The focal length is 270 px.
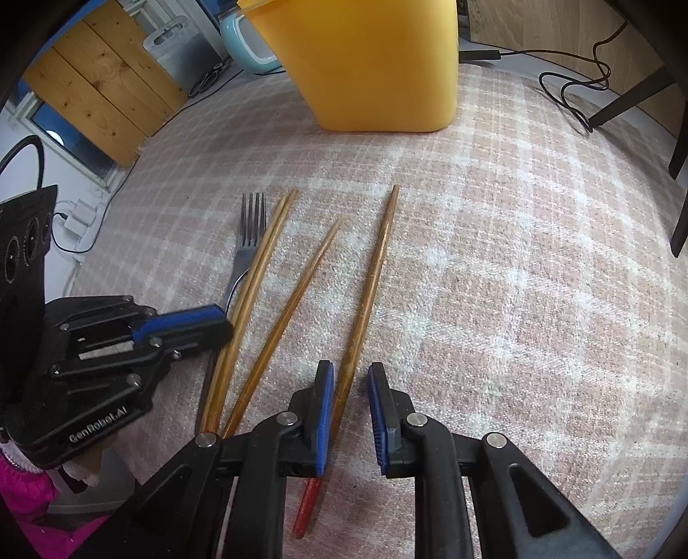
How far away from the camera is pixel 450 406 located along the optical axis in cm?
11.3

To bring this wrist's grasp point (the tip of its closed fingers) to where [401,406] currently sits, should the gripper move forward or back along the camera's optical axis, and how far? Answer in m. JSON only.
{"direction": "back", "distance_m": 0.040}

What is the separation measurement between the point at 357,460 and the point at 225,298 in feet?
0.43

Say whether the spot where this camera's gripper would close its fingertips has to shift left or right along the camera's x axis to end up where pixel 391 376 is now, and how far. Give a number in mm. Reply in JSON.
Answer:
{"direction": "right", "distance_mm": 21}

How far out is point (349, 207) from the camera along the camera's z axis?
16.4cm

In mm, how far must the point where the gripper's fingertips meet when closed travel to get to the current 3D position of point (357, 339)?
17

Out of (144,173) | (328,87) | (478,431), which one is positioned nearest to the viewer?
(478,431)

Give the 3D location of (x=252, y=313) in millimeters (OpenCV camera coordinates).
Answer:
(-59, 9, 161)

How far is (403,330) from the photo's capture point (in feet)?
0.43

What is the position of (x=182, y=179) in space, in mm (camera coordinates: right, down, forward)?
(-195, -142, 249)

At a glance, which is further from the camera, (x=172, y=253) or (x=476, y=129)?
(x=172, y=253)

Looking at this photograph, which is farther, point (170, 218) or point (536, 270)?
point (170, 218)

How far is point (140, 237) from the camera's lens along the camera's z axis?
245 millimetres

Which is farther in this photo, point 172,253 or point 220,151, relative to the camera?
point 220,151

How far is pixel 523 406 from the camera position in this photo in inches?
4.00

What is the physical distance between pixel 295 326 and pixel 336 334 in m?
0.03

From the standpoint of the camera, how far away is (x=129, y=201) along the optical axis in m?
0.30

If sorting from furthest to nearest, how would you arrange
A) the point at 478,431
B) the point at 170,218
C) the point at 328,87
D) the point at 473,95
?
the point at 170,218 → the point at 473,95 → the point at 328,87 → the point at 478,431

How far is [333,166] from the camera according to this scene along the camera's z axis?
180mm

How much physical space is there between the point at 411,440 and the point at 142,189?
45.8cm

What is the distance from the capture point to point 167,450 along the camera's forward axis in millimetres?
149

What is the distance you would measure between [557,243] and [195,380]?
25.1cm

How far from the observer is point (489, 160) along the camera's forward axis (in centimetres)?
14.7

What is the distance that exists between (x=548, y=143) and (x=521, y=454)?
0.714 ft

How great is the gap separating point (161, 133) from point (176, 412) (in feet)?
1.83

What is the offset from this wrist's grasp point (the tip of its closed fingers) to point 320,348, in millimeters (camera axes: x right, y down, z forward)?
(-15, -10, 12)

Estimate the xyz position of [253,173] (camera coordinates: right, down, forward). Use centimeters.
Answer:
(-8.3, -11.1, 20.6)
